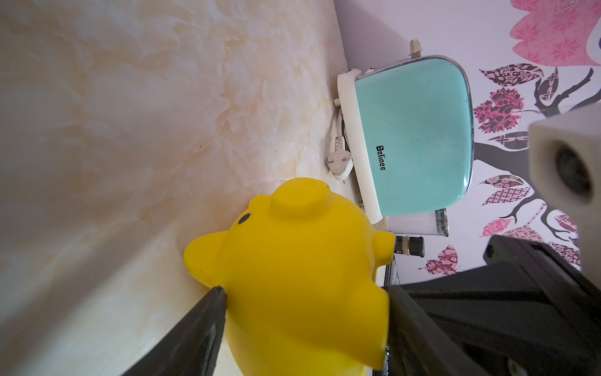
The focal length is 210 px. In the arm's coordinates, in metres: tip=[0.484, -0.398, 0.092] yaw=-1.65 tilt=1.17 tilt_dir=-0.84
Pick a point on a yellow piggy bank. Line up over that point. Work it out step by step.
Yellow piggy bank: at (295, 260)
Going straight down, the gripper lands at: (302, 298)
Error right in the picture ~ -0.006 m
Error up in the picture ~ 0.016 m
Picture right, in the arm's axes = (cos(yaw), sin(yaw)) = (cos(-1.65), sin(-1.65)) = (-0.079, -0.997)
Picture up, in the arm's axes = (-sin(yaw), cos(yaw)) = (0.997, -0.079)
Move = error right * picture right + error up * picture up = -0.006 * (-0.079, -0.997) + 0.016 * (0.997, -0.079) = (0.016, 0.005) m
New position = tip + move = (0.484, -0.398) + (0.016, 0.005) = (0.500, -0.393) m
Length of the move = sqrt(0.016**2 + 0.005**2) = 0.017 m
Lined up already (within 0.02 m)? 0.017 < 0.02, so yes
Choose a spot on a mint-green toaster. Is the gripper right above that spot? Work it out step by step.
Mint-green toaster: at (405, 105)
Going straight down, the gripper lands at: (302, 298)
Error right in the picture ~ 0.250 m
Error up in the picture ~ 0.217 m
Picture right, in the arm's axes = (cos(yaw), sin(yaw)) = (cos(-1.65), sin(-1.65)) = (-0.079, -0.997)
Picture up, in the arm's axes = (-sin(yaw), cos(yaw)) = (0.997, -0.079)
Move = error right * picture right + error up * picture up = 0.250 * (-0.079, -0.997) + 0.217 * (0.997, -0.079) = (0.197, -0.266) m
New position = tip + move = (0.484, -0.398) + (0.197, -0.266) = (0.681, -0.664) m
Length of the move = sqrt(0.197**2 + (-0.266)**2) = 0.331 m
Lined up (within 0.02 m)? 0.331 >= 0.02, so no
